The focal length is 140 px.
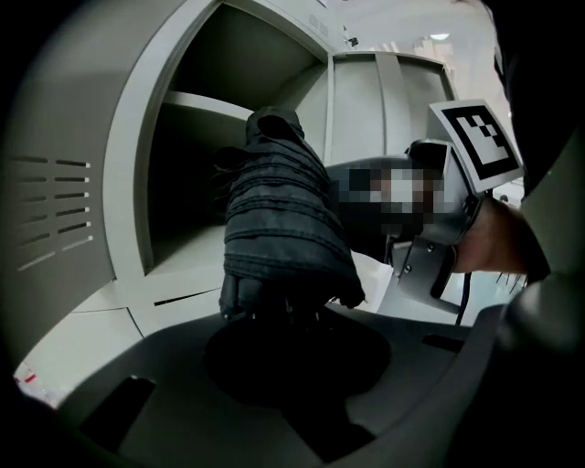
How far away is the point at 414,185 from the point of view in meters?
0.072

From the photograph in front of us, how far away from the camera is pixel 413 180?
72 mm

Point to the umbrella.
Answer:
(279,220)

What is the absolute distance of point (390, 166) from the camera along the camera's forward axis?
7.8 cm

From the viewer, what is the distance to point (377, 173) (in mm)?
84

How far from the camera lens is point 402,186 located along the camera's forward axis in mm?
76
